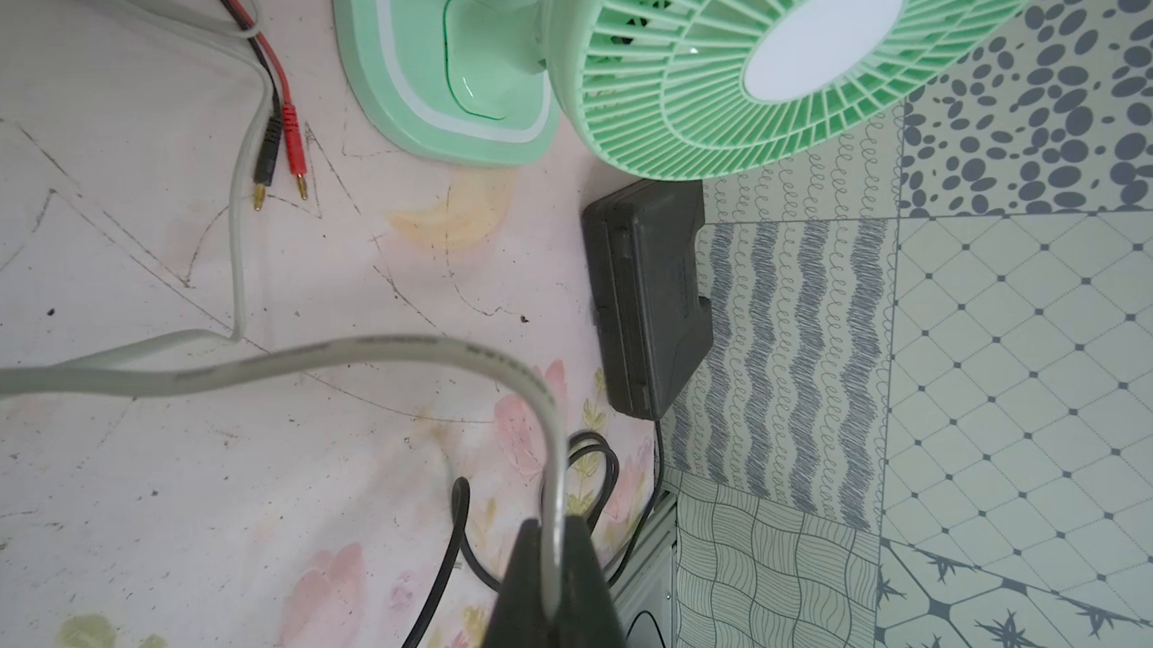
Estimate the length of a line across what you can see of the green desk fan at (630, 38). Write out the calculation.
Actual size ≈ 32.4 cm
Edges: (339, 38), (981, 38)
Apparent size = 981 - 339 = 642 px
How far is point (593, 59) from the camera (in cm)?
17.8
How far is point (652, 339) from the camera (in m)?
0.473
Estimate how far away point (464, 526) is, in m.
0.343
